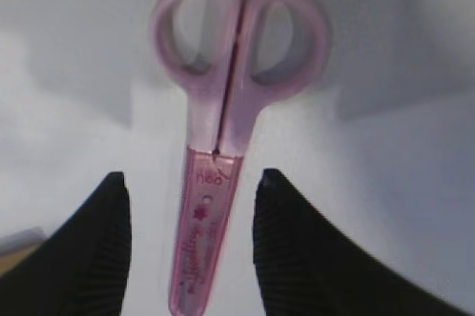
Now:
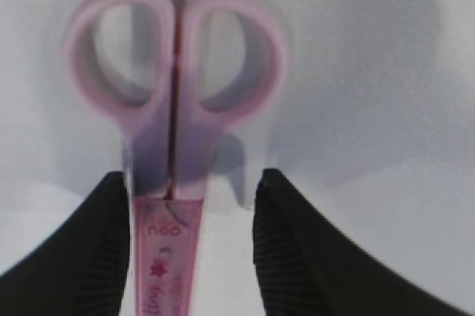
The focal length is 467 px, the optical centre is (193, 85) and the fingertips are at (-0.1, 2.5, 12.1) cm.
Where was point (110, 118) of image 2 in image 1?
[179, 83]
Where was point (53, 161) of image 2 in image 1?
[128, 107]
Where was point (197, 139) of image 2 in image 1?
[245, 107]
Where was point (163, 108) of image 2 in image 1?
[221, 78]
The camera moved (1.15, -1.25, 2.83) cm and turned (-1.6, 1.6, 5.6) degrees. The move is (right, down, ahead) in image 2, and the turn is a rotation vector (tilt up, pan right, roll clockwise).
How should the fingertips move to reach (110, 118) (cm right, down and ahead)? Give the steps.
Match in image 1: (179, 83)
Lens distortion: small
With the camera's turn undone = (179, 83) rotated by (1.6, -1.6, -5.6) degrees = (165, 72)
Disparity in x = 165 - 110 = 55 px
Pixels from centre = 165 - 193 = -28 px
Depth = (focal length * move right - pixels from centre * move ahead) / disparity = (467 * 1.15 - (-28) * 2.83) / 55 = (537.05 - (-79.24)) / 55 = 616.29 / 55 = 11.2 cm
Right of the camera = (x - centre x) * depth / focal length = (110 - 193) * 11.2 / 467 = -2.0 cm
Down from the camera = (y - centre y) * depth / focal length = (118 - 85) * 11.2 / 467 = 0.8 cm
From the fingertips = (right, down, depth) - fingertips = (-2.0, 0.8, 11.2) - (-0.1, 2.5, 12.1) = (-1.9, -1.7, -0.9) cm
Would closing now pinch that exact spot? no
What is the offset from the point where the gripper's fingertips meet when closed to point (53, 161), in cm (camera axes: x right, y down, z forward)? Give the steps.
Match in image 1: (128, 107)
Lens distortion: small
With the camera's turn undone = (128, 107) rotated by (1.6, -1.6, -5.6) degrees = (117, 101)
Disparity in x = 117 - 53 = 64 px
Pixels from centre = 117 - 193 = -76 px
Depth = (focal length * move right - pixels from centre * move ahead) / disparity = (467 * 1.15 - (-76) * 2.83) / 64 = (537.05 - (-215.08)) / 64 = 752.13 / 64 = 11.8 cm
Right of the camera = (x - centre x) * depth / focal length = (53 - 193) * 11.8 / 467 = -3.5 cm
Down from the camera = (y - centre y) * depth / focal length = (161 - 85) * 11.8 / 467 = 1.9 cm
From the fingertips = (right, down, depth) - fingertips = (-3.5, 1.9, 11.8) - (-0.1, 2.5, 12.1) = (-3.4, -0.6, -0.3) cm
Would closing now pinch that exact spot? maybe
